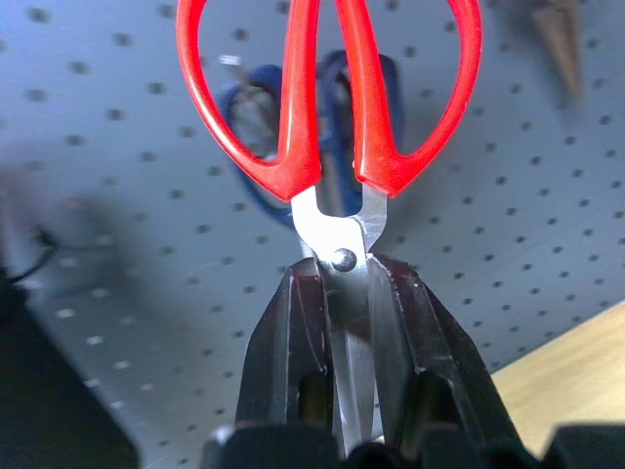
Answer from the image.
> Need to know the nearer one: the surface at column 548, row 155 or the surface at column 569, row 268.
surface at column 548, row 155
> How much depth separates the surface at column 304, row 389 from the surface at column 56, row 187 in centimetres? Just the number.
13.1
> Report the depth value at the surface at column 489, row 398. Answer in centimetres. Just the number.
6.2
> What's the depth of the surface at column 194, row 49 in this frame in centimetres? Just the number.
9.9
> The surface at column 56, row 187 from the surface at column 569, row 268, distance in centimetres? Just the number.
33.4
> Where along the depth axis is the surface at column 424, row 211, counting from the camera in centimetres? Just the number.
23.7
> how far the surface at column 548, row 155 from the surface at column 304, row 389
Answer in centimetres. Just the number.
24.1
